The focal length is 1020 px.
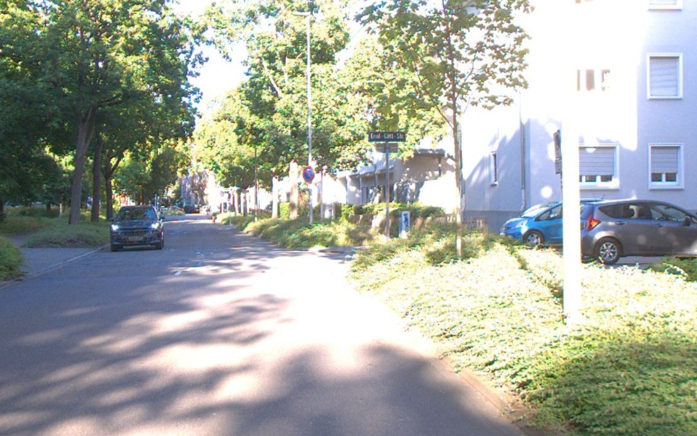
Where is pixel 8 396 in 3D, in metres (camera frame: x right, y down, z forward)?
(-2.77, 1.38, 8.17)

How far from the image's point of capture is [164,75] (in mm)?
44539

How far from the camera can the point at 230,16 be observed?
46554 millimetres

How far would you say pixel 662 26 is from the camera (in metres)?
37.6

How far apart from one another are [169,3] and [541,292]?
120 ft

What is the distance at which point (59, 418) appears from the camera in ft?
23.7

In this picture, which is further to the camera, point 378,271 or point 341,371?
point 378,271

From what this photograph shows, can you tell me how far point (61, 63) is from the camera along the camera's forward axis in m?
41.9

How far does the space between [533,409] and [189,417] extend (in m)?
2.46

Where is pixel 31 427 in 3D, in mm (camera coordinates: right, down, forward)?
(-2181, 1376, 6940)

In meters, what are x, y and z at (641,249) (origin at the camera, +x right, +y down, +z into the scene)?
(7.00, 0.72, 25.00)

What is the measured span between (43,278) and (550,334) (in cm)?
1639

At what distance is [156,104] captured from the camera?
55.5 meters

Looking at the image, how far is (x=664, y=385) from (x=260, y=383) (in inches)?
151

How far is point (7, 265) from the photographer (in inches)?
840

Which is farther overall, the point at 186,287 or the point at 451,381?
the point at 186,287

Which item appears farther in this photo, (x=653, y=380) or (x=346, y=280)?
(x=346, y=280)

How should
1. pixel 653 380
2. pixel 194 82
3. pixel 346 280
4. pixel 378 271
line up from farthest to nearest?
1. pixel 194 82
2. pixel 346 280
3. pixel 378 271
4. pixel 653 380

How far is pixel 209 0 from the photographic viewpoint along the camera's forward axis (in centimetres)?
5140

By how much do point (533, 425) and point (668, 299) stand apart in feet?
6.08

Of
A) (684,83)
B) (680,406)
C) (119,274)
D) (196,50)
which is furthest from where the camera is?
(196,50)

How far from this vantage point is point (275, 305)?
51.3 feet

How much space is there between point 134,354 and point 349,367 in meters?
2.36
